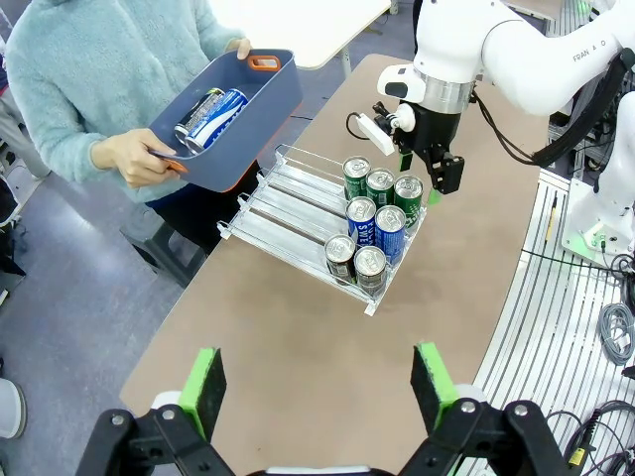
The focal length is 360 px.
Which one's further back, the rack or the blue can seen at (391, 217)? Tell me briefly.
That would be the rack.
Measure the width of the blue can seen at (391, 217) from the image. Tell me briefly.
That'd be about 5.0 centimeters.
